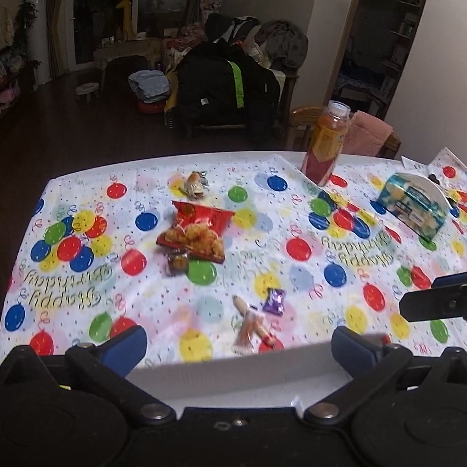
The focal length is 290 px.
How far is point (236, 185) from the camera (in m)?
0.55
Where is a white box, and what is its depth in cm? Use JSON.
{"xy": [228, 369], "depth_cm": 25.0}
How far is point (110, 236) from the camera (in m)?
0.43
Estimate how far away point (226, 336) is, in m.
0.36
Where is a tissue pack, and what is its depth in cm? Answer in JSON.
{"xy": [412, 204], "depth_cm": 52.3}
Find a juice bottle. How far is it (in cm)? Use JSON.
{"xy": [326, 146], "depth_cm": 51.8}
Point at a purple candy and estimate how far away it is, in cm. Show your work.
Pixel: (275, 302)
Edges: (271, 314), (279, 288)
Size in the image = √((279 - 271)² + (314 - 288)²) = 27 px
Real size ≈ 4.0 cm
Depth = focal length × real size / size in the image = 290 × 4.0 / 27 = 43.0 cm
